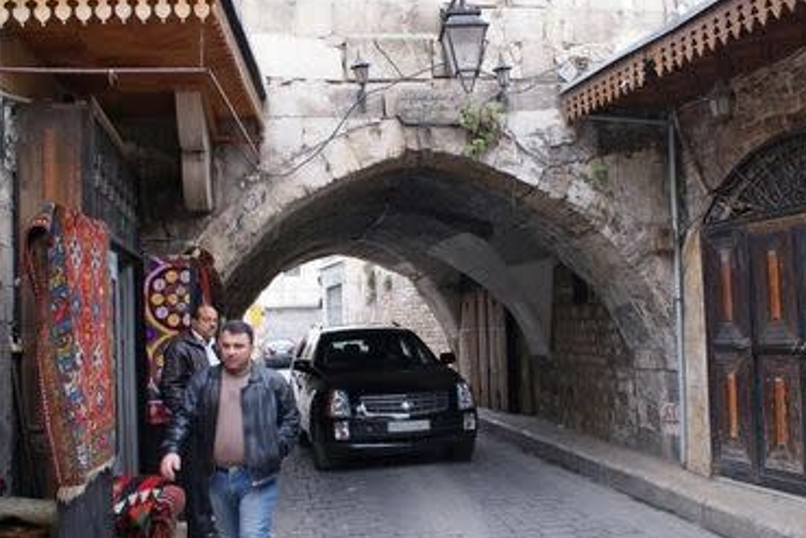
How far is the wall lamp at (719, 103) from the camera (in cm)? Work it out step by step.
Endpoints: (720, 80), (720, 120)
True size ≈ 31.9 cm
Size in pixels = 120 - 80 = 40 px
Focal length ≈ 920 px
Distance from the camera = focal length · true size / size in pixels = 920 · 31.9 / 40 = 733.7 cm
